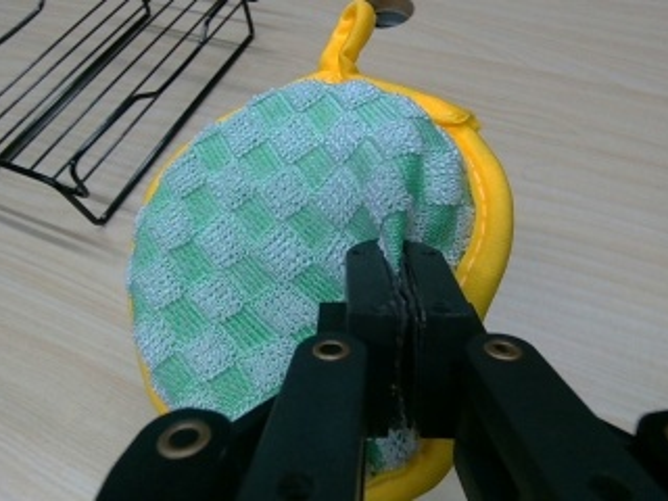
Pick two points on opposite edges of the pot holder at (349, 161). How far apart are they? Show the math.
True size ≈ 13.3 cm
Edge pixels: (147, 389), (470, 113)
Size in pixels = √((470 - 147)² + (389 - 113)²) = 425 px
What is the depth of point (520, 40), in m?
0.336
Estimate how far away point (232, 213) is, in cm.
12.6
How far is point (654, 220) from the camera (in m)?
0.253
